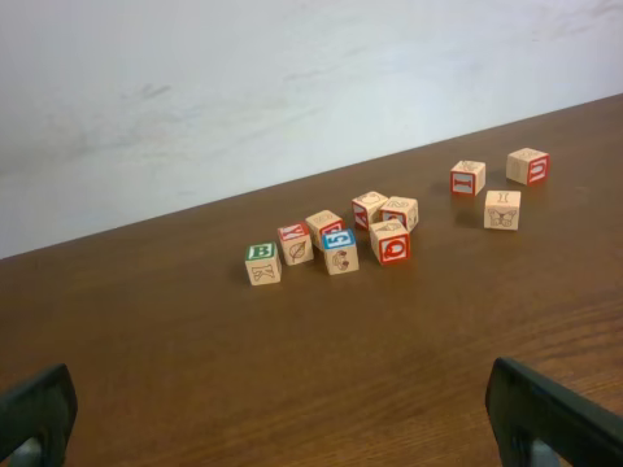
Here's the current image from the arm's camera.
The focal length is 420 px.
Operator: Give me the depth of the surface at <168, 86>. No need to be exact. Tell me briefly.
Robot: The surface at <168, 86> sits 53 cm from the camera.
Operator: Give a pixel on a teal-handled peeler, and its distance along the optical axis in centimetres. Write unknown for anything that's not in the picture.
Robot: unknown
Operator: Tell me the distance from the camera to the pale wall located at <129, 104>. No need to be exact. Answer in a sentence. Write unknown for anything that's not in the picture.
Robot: From the lens, the pale wall located at <129, 104> is about 52 cm away.
